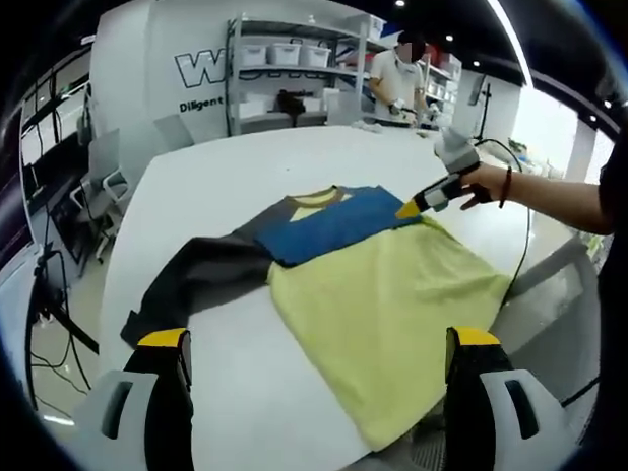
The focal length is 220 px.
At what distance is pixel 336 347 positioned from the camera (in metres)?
0.215

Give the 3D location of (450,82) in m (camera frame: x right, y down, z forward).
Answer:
(2.842, -3.243, 2.978)

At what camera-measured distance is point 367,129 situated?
1.164m

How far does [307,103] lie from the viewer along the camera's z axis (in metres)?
2.163

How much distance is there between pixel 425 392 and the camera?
0.535 feet

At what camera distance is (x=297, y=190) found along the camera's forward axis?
1.621ft

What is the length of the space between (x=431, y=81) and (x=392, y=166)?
12.805 ft

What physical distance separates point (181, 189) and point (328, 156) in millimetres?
482

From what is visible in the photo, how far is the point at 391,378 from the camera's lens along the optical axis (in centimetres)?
18.2

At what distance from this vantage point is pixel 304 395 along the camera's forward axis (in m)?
0.172

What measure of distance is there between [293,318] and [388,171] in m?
0.556

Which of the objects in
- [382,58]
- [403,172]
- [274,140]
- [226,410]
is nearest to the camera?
[226,410]

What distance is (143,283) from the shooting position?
25.9cm

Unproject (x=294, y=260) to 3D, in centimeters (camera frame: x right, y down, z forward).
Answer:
(-2.9, 3.6, 31.2)

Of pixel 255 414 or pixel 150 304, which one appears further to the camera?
pixel 150 304

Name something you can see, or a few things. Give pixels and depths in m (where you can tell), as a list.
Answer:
- standing person [402, 74]: 1.193 m
- dark grey sleeve [199, 277]: 0.270 m
- black cable [526, 247]
- white table [255, 155]: 0.698 m

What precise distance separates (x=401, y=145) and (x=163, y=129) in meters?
1.839

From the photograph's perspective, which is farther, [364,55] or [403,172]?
[364,55]
